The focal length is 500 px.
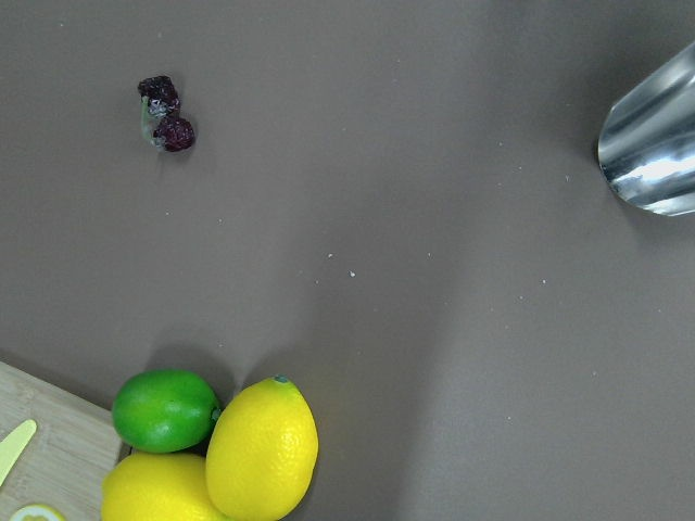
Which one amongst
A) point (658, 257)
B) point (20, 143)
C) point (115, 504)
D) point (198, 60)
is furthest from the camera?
point (20, 143)

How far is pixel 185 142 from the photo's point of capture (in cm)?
34.0

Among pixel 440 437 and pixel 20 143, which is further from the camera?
pixel 20 143

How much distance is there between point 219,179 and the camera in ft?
1.14

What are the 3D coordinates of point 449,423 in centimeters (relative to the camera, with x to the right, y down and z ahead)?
(6.3, 10.5, 31.8)

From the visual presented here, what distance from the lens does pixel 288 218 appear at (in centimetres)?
33.6

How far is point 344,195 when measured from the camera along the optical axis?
12.87 inches

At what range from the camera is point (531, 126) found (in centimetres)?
30.0

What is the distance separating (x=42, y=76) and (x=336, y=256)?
0.865ft

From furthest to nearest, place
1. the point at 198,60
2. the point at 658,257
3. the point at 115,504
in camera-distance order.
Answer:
1. the point at 198,60
2. the point at 115,504
3. the point at 658,257

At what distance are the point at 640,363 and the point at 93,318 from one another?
36.9 centimetres

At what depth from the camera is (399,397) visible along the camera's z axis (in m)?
0.32

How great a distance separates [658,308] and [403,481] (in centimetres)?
18.8

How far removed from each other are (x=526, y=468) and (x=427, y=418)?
6.6 centimetres

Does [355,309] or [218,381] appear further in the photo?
[218,381]

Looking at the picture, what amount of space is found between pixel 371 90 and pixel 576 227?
0.15 m

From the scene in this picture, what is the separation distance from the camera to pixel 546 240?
0.30 meters

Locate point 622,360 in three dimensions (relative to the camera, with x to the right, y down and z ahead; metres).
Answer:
(0.161, 0.060, 0.294)

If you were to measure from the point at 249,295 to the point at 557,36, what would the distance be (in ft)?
0.83

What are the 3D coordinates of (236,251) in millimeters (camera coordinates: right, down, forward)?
(-78, -5, 346)

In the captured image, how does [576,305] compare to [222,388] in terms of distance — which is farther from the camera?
[222,388]

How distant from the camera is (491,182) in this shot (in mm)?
306

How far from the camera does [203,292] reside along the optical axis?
1.156ft
